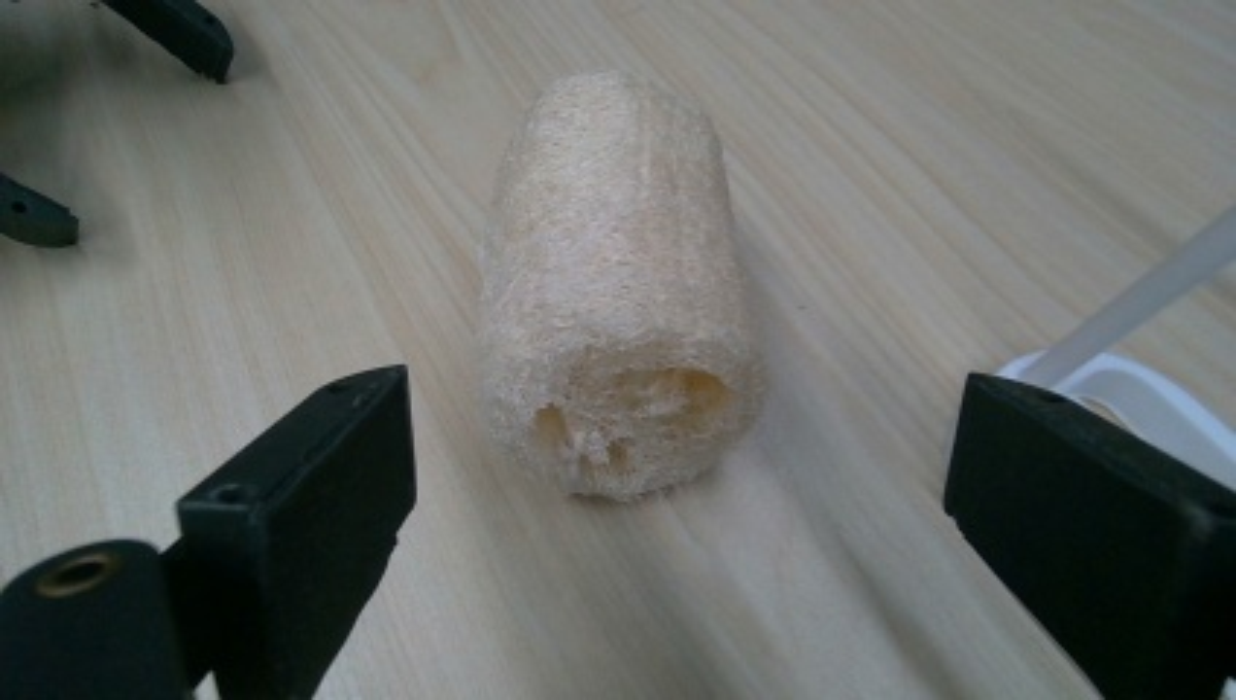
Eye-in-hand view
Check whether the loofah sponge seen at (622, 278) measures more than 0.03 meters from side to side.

Yes

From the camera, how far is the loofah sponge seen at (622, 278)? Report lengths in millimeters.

122 millimeters

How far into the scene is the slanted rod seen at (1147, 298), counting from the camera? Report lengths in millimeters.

124 millimeters

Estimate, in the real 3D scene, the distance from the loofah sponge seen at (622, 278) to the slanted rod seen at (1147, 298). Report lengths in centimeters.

10.4 centimeters

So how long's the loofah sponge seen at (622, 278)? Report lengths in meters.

0.102 meters

